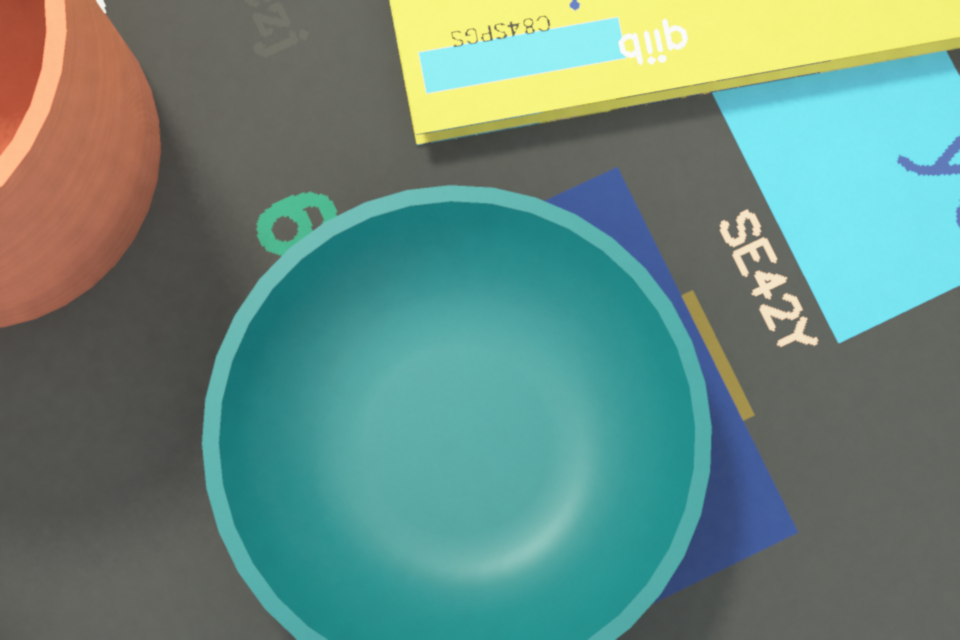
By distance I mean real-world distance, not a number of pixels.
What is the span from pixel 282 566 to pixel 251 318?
0.151ft

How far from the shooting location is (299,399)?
288mm

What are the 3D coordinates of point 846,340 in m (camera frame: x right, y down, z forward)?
(0.074, 0.004, 0.301)

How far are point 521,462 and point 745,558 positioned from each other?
0.160 feet

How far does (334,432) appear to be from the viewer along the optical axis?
29.2cm

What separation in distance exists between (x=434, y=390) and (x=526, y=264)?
0.102ft

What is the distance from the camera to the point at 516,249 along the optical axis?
286 mm

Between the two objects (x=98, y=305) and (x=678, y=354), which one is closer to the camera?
(x=678, y=354)

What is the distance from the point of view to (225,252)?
300 mm

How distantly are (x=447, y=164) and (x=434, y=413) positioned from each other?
0.05m

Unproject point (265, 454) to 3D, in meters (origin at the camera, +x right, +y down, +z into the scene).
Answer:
(-0.041, 0.026, 0.281)

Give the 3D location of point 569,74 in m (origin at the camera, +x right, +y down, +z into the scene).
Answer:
(0.018, -0.049, 0.296)

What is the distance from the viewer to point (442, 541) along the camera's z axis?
29.0cm

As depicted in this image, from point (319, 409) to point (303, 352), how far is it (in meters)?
0.01

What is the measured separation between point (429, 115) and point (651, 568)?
0.323 feet

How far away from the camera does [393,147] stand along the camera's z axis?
0.995 feet

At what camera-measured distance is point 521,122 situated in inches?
11.95

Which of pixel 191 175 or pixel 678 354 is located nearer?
pixel 678 354

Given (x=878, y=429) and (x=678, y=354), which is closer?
(x=678, y=354)

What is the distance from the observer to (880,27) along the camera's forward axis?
0.30 m

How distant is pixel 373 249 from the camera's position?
0.28 metres
